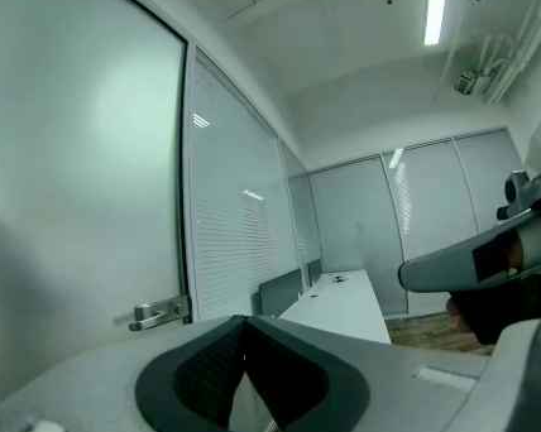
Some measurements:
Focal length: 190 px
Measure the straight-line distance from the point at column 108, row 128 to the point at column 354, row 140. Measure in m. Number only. 2.9
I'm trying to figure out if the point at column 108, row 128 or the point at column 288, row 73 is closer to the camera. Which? point at column 108, row 128
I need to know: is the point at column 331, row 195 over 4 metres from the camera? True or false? False
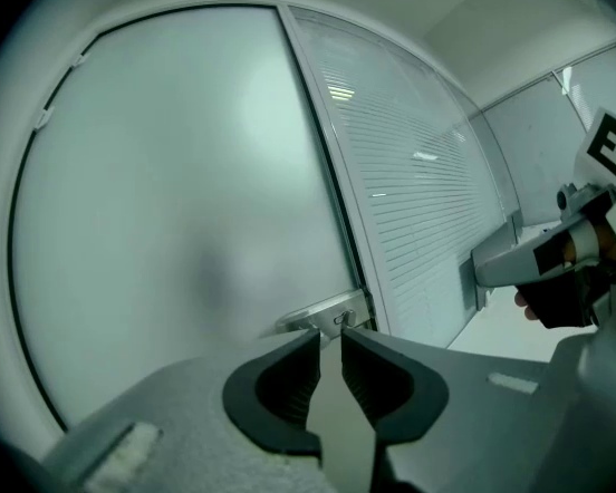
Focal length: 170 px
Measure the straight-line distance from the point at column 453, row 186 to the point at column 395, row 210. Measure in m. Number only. 0.4
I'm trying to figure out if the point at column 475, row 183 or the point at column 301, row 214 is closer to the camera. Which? point at column 301, row 214
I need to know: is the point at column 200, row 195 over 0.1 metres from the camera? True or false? True
